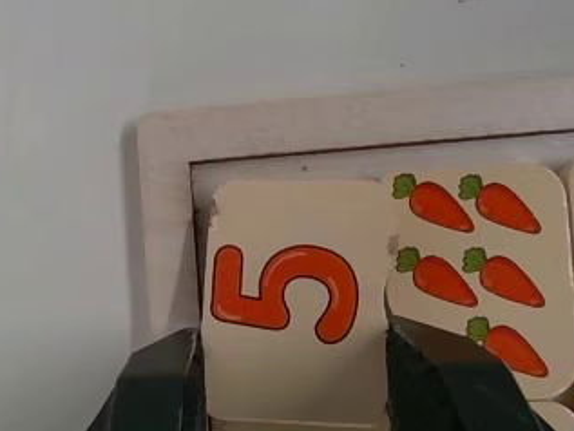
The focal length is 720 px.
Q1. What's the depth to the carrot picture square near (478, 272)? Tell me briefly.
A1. 10.9 cm or so.

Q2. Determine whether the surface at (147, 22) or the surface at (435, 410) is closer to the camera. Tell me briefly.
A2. The surface at (435, 410) is in front.

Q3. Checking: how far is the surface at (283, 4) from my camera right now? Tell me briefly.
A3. It's about 11.7 cm away.

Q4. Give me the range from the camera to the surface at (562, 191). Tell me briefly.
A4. 11.1 cm from the camera.

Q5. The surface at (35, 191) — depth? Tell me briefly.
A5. 11.3 cm.

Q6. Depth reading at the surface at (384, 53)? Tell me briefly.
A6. Roughly 11.6 cm from the viewpoint.

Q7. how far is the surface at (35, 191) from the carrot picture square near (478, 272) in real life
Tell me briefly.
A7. Somewhere around 7.0 cm.

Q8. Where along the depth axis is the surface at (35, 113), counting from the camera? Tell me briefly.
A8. Roughly 11.4 cm from the viewpoint.

